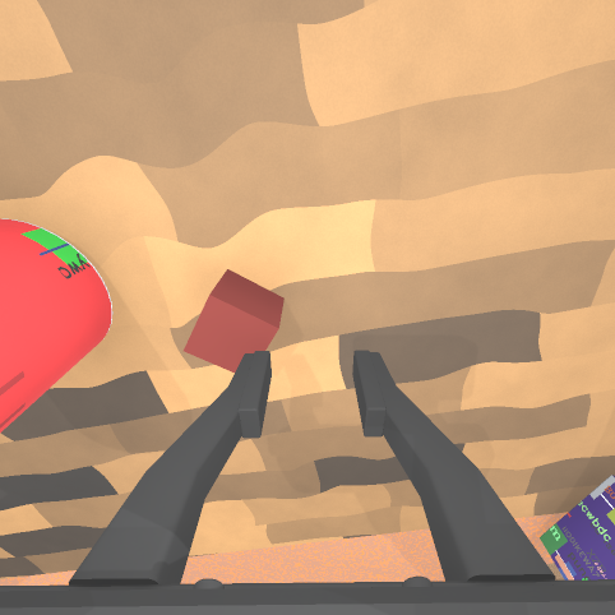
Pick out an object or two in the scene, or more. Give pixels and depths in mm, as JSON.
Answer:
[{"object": "block", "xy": [235, 322], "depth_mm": 135}]

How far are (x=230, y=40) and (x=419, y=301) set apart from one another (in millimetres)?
138

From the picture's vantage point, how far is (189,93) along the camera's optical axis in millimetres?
127

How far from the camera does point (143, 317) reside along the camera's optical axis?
0.171 m

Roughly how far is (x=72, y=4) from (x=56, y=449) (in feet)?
0.814

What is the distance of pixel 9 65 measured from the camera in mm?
124

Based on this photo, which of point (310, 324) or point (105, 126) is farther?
point (310, 324)

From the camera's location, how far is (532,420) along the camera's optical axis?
8.01 inches

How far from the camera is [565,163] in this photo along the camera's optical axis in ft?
0.447

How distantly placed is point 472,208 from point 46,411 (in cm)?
27.6

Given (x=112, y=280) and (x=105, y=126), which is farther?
(x=112, y=280)

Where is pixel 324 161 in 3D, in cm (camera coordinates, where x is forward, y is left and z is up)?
(13.7, -0.8, 6.3)

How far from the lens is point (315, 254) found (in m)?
0.155

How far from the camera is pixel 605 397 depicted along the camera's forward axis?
0.637 ft

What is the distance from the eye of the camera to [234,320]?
13.5 cm

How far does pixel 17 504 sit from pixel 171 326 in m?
0.226

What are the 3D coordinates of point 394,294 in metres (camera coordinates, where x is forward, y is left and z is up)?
(0.164, -0.047, 0.007)
